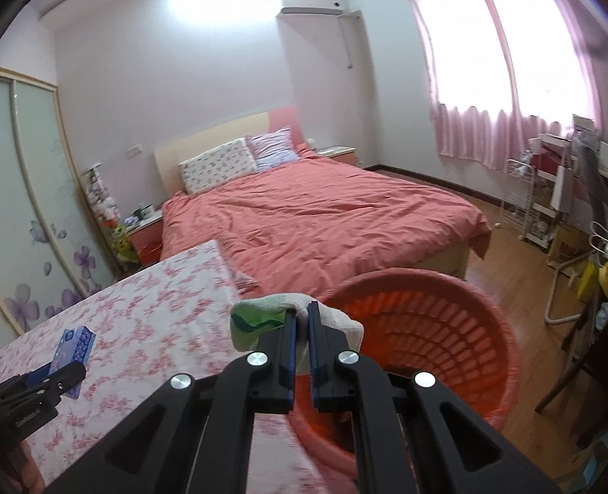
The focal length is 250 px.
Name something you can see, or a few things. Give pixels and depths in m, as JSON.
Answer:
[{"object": "crumpled wad", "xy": [264, 315], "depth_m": 0.126}, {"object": "orange basket", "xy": [444, 335], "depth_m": 0.319}]

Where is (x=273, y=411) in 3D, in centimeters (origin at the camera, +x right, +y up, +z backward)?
(-0.9, -5.0, -6.3)

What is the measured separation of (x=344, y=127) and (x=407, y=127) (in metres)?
0.760

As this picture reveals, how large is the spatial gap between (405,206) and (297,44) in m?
2.371

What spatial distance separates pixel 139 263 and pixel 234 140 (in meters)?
1.513

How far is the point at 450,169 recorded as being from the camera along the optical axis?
2.163 metres

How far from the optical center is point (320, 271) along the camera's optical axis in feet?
2.507

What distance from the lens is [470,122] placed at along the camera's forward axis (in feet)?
5.447

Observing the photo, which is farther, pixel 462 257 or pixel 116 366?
pixel 462 257

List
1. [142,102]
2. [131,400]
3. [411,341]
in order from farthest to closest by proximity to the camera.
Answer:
[142,102], [411,341], [131,400]

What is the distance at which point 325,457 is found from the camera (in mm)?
152

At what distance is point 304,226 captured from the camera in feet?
3.526

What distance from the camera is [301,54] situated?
6.974ft

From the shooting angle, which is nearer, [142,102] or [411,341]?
[411,341]

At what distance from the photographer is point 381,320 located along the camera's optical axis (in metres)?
0.368

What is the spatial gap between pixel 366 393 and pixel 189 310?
1.127 ft

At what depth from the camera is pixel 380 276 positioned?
335 millimetres

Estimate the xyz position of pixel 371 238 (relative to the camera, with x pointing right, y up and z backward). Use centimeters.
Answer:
(23.8, 2.9, -85.3)
